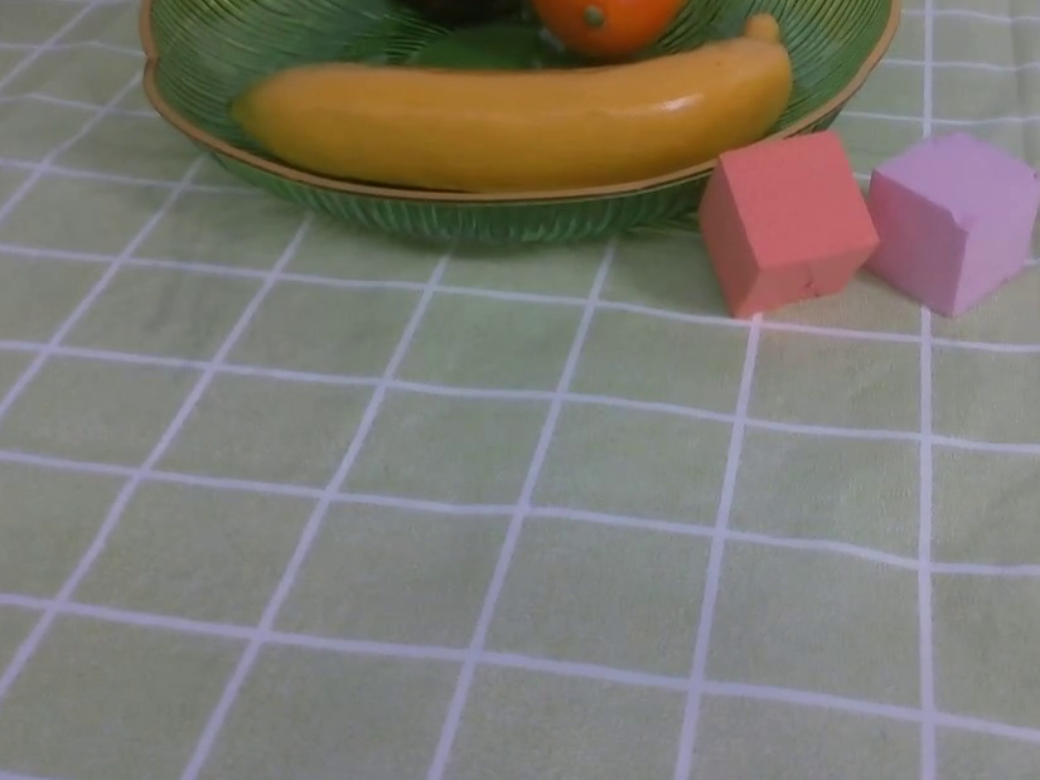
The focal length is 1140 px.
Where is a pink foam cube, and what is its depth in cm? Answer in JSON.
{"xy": [954, 195], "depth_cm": 30.8}
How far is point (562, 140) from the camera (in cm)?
34.0
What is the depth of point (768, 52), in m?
0.37
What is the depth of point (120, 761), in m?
0.23
